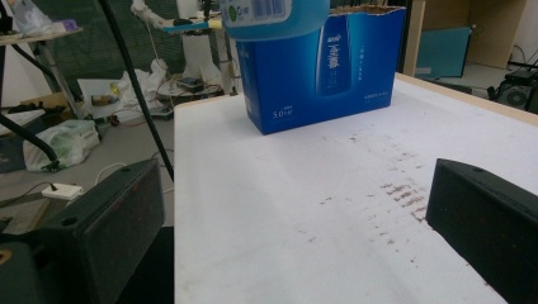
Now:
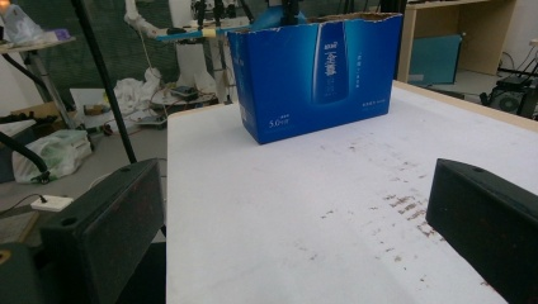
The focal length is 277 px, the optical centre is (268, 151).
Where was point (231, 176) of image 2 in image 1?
[236, 164]
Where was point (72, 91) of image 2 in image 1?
[80, 82]
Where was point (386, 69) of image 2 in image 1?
[388, 62]
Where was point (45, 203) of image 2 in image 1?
[55, 190]
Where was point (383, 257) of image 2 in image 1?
[377, 240]
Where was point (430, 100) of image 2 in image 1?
[433, 93]
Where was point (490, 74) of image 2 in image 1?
[500, 67]
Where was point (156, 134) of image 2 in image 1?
[163, 125]
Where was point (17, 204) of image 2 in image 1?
[28, 192]
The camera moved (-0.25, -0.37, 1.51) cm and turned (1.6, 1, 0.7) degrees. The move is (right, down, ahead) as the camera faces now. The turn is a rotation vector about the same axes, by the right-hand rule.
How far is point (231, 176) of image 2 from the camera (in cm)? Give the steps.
In image 1: (236, 164)
Lens distortion: small
Without the rotation = (236, 164) rotated by (-1.6, -1, -0.7) degrees = (231, 172)
Disparity in y = 172 - 176 = -4 px, too small to triangulate
Estimated depth: about 36.2 cm
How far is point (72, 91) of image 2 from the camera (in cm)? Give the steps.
In image 1: (80, 82)
Lens distortion: small
Without the rotation = (80, 82) rotated by (-1.6, -1, -0.7) degrees = (73, 92)
Disparity in x = 73 - 72 = 1 px, too small to triangulate
Estimated depth: about 274.0 cm
